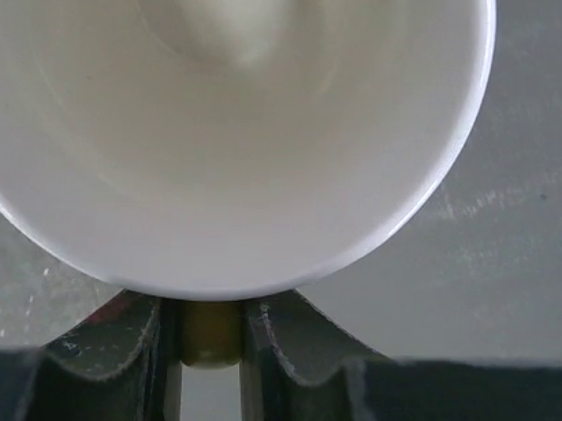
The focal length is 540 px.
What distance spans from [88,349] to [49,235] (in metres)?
0.023

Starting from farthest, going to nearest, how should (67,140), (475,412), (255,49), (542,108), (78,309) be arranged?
(78,309), (542,108), (255,49), (67,140), (475,412)

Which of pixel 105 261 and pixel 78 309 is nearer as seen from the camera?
pixel 105 261

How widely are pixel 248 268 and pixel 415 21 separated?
0.172 ft

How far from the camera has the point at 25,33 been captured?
0.094 meters

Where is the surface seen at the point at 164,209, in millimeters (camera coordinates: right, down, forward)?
(-22, 0, 102)

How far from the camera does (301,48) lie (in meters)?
0.131

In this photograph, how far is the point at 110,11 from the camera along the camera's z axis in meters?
0.121

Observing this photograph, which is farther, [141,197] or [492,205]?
[492,205]

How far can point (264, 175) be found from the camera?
0.360ft

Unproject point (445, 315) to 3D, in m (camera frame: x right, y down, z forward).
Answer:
(0.076, 0.049, 0.264)

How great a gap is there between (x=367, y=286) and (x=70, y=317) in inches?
5.81

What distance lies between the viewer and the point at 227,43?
14.0 cm

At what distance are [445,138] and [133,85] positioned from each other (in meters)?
0.071

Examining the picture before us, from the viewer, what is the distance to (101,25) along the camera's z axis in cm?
11.7

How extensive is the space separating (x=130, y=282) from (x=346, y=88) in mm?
59

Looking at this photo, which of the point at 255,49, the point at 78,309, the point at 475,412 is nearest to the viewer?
the point at 475,412

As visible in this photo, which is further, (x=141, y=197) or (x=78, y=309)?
(x=78, y=309)

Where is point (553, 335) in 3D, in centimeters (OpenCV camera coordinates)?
(12.7, 5.8, 26.8)

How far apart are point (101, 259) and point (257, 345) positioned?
0.031m

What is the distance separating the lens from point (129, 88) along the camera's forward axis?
0.392 ft

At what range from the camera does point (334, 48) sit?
0.395 feet

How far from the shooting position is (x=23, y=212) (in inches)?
3.32
